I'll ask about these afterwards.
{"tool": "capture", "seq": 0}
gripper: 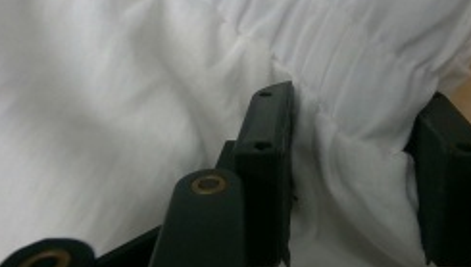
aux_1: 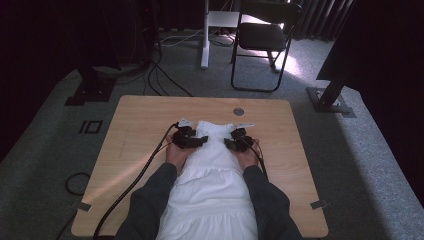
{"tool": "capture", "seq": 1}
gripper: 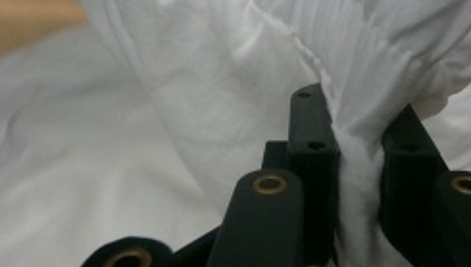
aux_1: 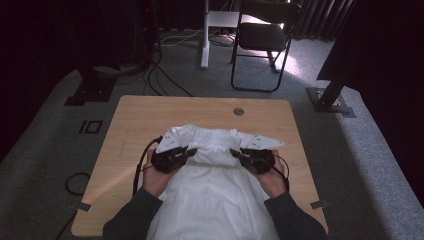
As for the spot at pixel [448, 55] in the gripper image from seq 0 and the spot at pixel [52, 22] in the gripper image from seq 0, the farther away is the spot at pixel [52, 22] in the gripper image from seq 0.
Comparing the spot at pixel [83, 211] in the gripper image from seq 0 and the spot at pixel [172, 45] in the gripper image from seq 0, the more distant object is the spot at pixel [172, 45] in the gripper image from seq 0.
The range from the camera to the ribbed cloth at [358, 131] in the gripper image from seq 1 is 3.4 inches.
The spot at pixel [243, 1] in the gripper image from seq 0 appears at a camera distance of 4.6 inches.
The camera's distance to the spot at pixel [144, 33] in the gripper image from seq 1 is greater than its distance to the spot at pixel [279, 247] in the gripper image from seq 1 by 3.0 inches.
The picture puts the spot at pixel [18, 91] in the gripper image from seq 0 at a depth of 5.1 inches.
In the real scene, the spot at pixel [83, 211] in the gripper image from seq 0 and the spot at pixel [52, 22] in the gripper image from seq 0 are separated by 2.9 inches, point to point.
